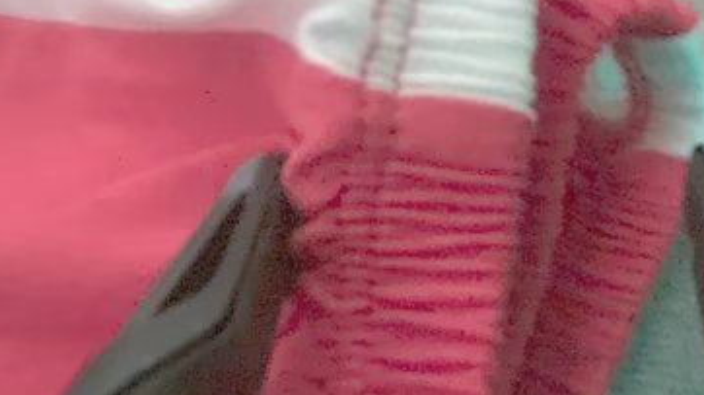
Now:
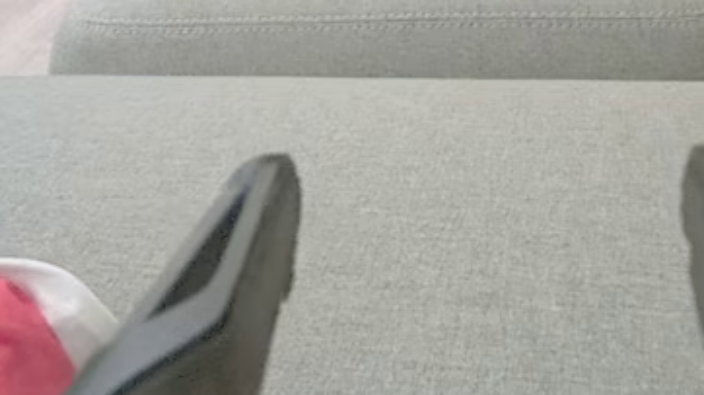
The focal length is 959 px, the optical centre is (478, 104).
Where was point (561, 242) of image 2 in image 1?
out of view
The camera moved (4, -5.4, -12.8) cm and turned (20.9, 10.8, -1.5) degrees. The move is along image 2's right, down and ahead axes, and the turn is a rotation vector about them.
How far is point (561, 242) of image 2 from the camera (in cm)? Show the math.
In image 1: out of view, so can't triangulate
Estimated depth ~ 35.7 cm
